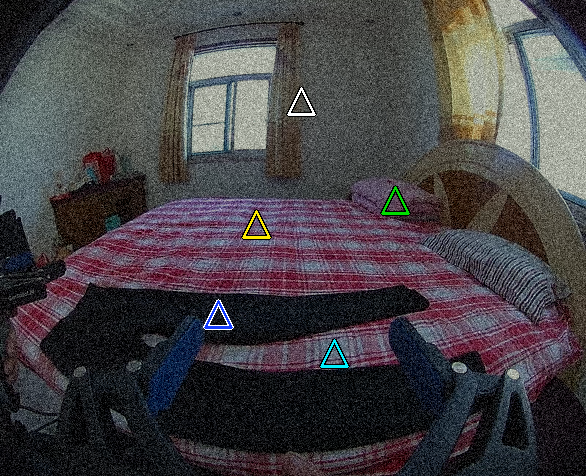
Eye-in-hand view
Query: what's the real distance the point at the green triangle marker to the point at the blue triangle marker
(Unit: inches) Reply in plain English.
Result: The vector from the point at the green triangle marker to the point at the blue triangle marker has a length of 44.3 in.
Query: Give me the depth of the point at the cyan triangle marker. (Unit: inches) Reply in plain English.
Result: The camera sees the point at the cyan triangle marker at a depth of 13.1 in.
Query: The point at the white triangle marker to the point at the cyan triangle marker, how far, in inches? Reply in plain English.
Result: The segment joining the point at the white triangle marker and the point at the cyan triangle marker has a length of 97.6 in.
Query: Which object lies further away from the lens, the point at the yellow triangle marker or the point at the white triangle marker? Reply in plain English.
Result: Looking at the point at the yellow triangle marker and the point at the white triangle marker, the one further back is the point at the white triangle marker.
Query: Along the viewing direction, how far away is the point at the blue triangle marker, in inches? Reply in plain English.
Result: Measured from the camera, the point at the blue triangle marker is 17.1 in away.
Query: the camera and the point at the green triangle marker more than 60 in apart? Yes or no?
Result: No
